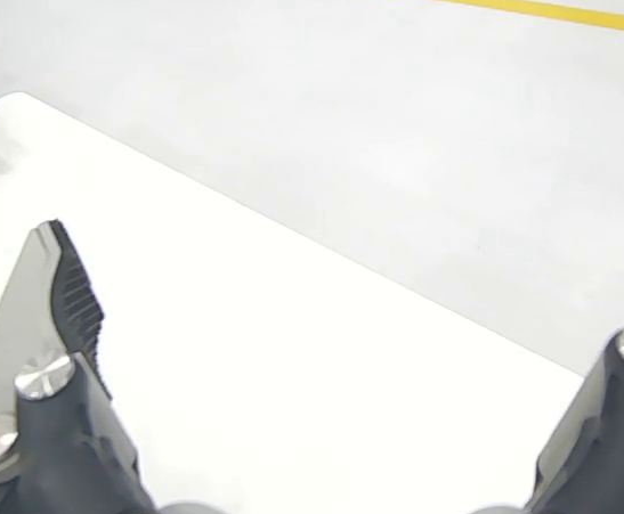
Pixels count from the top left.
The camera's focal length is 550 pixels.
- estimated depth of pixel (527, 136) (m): 1.354
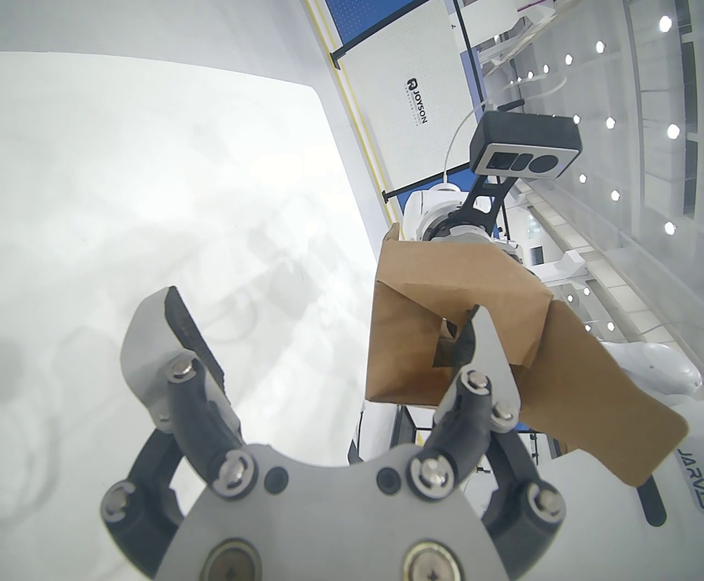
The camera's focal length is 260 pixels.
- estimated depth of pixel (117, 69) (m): 0.212
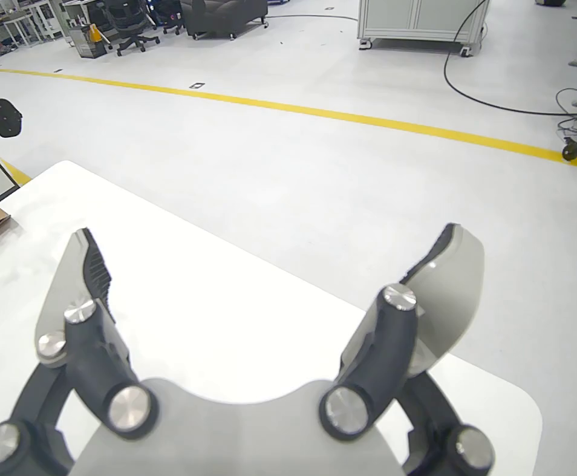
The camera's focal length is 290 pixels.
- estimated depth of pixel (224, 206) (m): 1.394
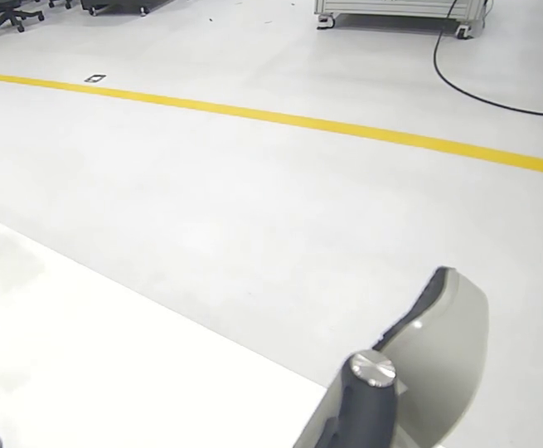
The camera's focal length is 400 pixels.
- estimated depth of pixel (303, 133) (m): 1.900
